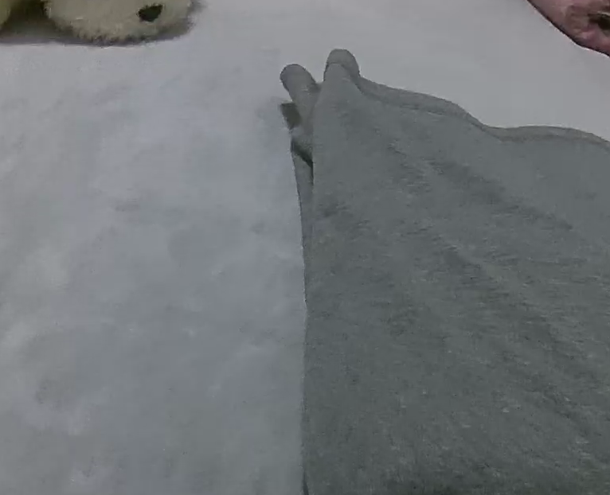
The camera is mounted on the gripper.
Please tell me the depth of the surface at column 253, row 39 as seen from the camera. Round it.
About 47 centimeters
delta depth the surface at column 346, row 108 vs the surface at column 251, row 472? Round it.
About 15 centimeters
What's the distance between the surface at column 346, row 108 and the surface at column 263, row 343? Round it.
About 15 centimeters
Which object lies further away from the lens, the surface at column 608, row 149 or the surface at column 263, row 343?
The surface at column 608, row 149
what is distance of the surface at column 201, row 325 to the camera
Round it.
About 21 centimeters
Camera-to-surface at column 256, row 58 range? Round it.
About 43 centimeters
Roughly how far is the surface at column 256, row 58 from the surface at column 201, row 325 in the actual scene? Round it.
About 28 centimeters
